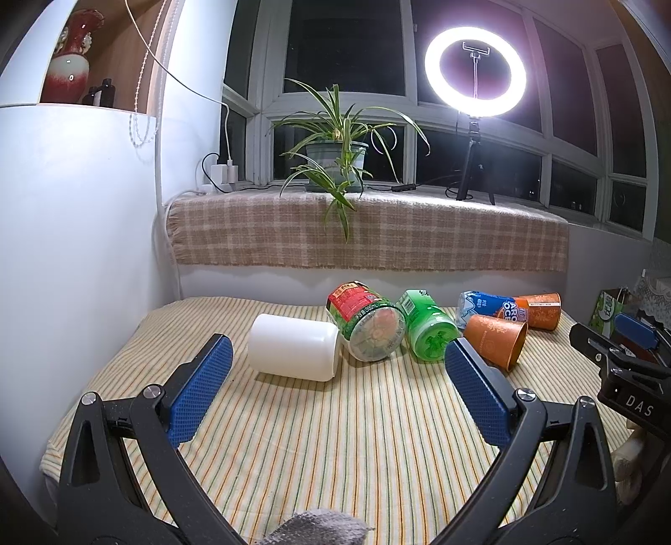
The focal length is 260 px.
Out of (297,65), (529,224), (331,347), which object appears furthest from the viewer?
(297,65)

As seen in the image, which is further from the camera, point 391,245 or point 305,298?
point 305,298

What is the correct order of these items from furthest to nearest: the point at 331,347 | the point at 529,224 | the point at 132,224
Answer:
the point at 529,224, the point at 132,224, the point at 331,347

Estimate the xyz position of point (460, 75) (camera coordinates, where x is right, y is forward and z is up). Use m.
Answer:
(0.302, 0.445, 0.462)

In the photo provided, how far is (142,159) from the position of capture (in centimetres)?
37.1

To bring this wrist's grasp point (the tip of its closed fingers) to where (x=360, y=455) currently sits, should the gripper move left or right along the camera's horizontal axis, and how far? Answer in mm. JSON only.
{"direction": "right", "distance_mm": 22}

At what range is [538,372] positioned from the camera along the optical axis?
26.3 cm

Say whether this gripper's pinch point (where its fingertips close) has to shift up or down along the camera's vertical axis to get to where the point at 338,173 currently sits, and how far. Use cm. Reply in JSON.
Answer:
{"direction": "up", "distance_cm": 18.4}

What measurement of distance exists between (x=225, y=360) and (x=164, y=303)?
50.8 centimetres

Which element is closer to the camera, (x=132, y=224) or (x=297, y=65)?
(x=132, y=224)

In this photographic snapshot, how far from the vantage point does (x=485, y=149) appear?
1.09 meters

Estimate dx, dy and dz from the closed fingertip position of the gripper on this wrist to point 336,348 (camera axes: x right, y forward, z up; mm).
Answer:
(0, 142, -55)

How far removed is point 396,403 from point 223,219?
0.42 meters

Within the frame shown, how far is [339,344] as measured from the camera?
0.36 meters

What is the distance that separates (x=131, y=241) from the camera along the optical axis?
375 mm

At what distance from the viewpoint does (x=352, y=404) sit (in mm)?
252

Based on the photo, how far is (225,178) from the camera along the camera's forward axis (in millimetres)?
626

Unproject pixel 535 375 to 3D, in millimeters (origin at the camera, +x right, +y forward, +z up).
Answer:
(280, 258, -155)

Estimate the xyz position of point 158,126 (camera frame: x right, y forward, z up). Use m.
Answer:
(-0.370, 0.386, 0.290)

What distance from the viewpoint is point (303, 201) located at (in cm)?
44.3

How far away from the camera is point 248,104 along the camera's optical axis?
85.1 centimetres

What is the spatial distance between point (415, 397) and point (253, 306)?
1.051 ft

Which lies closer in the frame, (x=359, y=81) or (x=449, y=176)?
(x=359, y=81)

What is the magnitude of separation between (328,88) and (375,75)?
0.789 ft

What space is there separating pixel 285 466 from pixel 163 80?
0.69 meters

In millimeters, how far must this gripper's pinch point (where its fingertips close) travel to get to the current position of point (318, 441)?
152

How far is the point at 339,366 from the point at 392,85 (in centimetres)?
122.3
